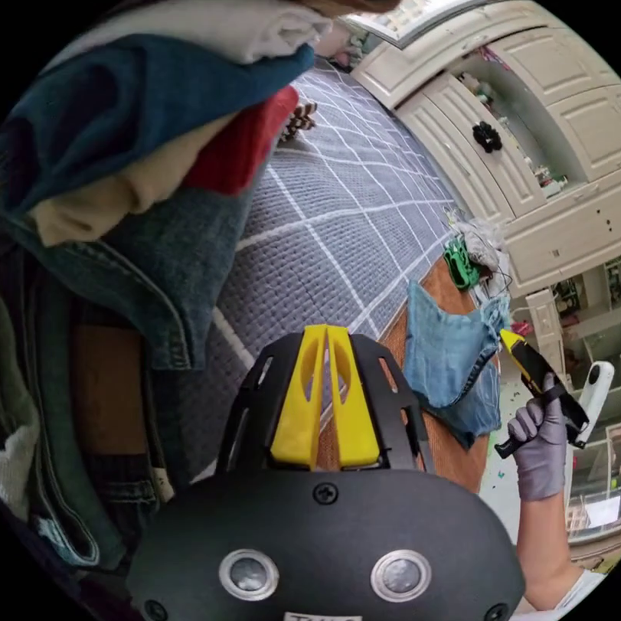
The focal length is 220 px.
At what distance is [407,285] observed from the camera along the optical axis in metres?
0.615

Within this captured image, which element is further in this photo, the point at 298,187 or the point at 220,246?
the point at 298,187

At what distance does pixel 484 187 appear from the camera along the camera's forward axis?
1.318 metres

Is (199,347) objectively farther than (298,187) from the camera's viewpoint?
No

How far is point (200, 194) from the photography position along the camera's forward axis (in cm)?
16.6

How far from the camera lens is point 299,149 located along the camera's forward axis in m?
0.550

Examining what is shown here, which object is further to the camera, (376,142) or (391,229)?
(376,142)

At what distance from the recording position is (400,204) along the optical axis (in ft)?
2.687

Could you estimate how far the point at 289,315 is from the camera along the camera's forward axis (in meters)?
0.352

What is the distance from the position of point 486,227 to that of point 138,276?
7.020ft

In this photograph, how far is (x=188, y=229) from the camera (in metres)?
0.162

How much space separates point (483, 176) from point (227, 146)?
220.2 cm

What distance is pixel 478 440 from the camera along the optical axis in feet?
1.983

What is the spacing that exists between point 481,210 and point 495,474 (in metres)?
2.542

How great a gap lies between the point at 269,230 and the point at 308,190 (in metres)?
0.199

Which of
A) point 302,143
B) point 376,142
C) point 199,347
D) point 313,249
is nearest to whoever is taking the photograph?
point 199,347

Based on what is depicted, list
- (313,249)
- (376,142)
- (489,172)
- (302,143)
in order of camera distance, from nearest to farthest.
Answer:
(313,249)
(302,143)
(376,142)
(489,172)

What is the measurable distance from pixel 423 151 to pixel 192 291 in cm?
231.8

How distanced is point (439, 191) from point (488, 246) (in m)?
0.572

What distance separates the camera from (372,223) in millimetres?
627

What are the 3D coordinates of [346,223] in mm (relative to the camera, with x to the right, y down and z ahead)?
(91, -230, 537)

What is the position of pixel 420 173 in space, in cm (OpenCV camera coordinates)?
(77.0, -101.4, 126.2)

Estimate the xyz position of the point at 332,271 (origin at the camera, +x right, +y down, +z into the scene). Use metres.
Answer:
(0.045, -0.080, 0.439)
